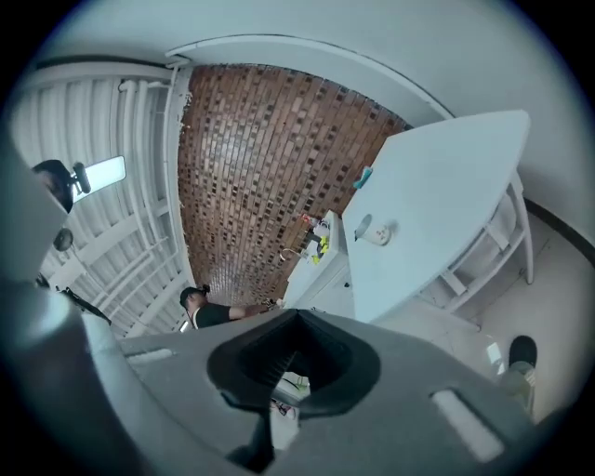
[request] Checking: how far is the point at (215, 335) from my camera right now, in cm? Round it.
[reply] 6cm.
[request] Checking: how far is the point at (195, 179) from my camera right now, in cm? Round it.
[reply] 122cm.
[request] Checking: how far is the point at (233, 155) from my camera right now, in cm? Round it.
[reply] 102cm.
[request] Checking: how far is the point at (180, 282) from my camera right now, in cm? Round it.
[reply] 242cm.
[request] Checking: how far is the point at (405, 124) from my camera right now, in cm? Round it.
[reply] 64cm.
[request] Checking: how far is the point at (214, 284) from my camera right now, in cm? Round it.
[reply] 231cm.
